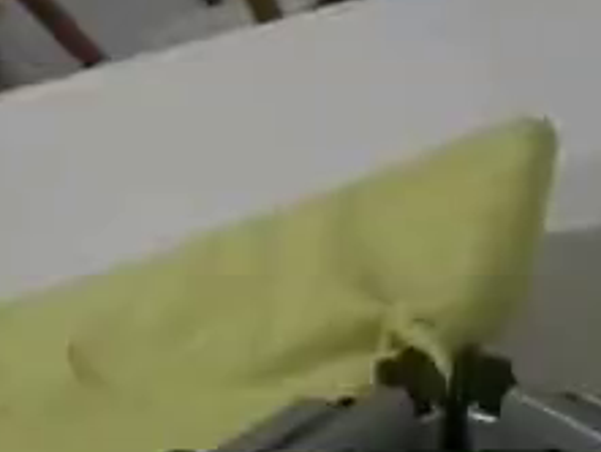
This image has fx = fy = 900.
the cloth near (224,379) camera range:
287 mm
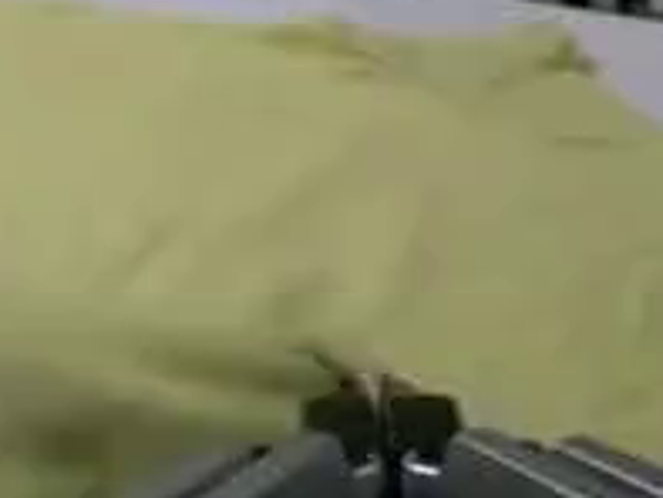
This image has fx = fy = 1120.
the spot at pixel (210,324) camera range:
402 mm
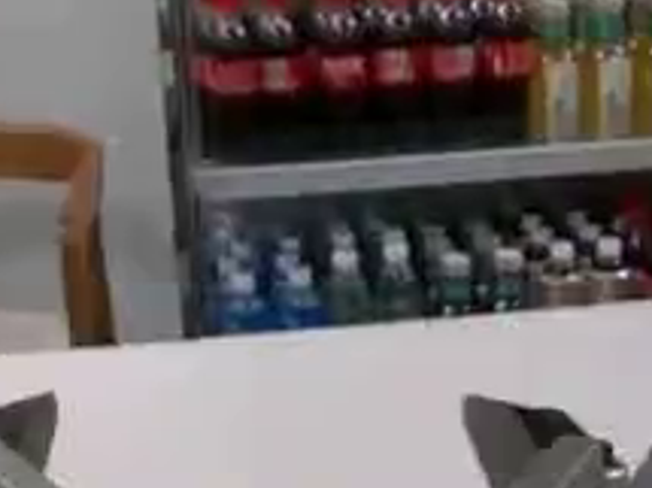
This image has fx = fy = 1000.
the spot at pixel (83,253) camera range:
1187 mm
